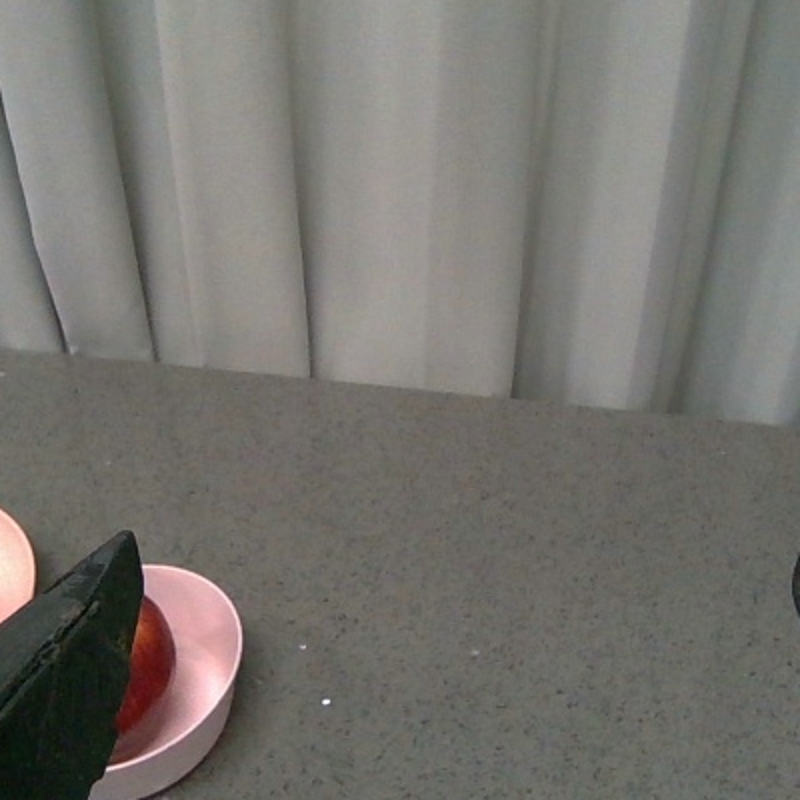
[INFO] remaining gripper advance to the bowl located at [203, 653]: 22.1 centimetres
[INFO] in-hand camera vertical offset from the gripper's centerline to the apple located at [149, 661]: 22.9 centimetres down
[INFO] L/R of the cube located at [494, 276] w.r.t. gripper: not in the image
